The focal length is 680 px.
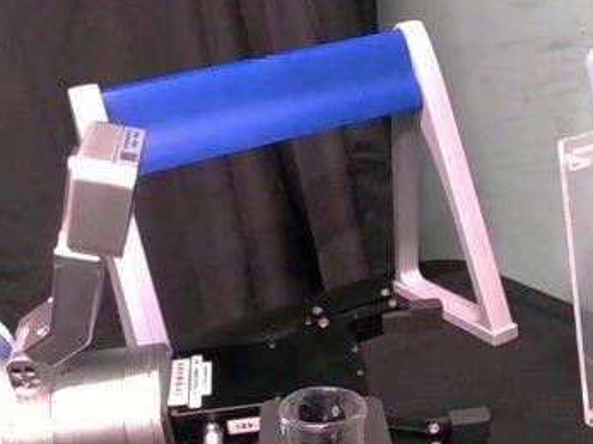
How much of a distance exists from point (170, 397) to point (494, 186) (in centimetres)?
94.5

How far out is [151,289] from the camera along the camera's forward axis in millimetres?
478

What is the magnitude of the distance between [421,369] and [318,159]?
0.40m

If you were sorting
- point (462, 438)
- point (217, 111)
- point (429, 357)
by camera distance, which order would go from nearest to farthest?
point (462, 438) → point (217, 111) → point (429, 357)

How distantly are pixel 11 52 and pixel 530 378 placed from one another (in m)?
0.94

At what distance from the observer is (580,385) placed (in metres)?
0.49

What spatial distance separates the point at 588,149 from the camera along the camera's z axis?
39.9cm

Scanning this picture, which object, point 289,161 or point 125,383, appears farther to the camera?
point 289,161

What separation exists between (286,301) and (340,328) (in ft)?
2.30

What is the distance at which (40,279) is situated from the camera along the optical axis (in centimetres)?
115.9

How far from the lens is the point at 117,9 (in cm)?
108.0

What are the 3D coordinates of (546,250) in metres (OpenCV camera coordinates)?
(0.399, 0.044, 1.088)

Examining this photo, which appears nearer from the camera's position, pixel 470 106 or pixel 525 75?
pixel 525 75

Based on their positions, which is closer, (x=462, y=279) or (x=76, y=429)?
(x=76, y=429)

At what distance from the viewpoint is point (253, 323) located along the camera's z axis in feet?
2.38

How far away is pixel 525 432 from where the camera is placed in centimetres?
45.6

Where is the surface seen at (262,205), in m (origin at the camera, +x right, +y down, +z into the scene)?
(-0.052, -0.026, 1.028)

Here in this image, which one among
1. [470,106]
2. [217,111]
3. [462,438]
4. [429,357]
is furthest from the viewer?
[470,106]

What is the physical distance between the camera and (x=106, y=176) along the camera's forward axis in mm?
245

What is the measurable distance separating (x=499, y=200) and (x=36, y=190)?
79.1 cm

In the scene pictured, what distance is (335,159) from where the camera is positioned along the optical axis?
2.922 feet

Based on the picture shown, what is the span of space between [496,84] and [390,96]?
1.941 ft

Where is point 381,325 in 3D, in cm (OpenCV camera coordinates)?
(4.7, 5.7, 37.6)
